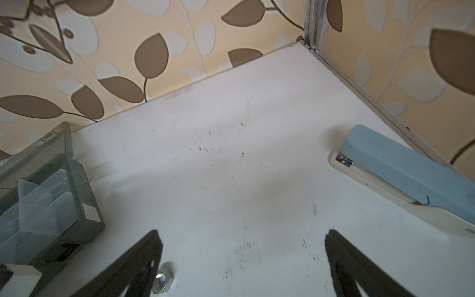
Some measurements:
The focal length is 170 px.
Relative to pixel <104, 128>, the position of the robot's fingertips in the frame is lower.
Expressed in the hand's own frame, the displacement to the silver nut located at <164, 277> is 107 millimeters left, 166 millimeters down and 65 millimeters forward.
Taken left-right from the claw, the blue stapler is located 188 millimeters right.
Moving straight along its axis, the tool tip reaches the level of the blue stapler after 86 millimeters.
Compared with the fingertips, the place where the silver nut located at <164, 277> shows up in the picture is lower.
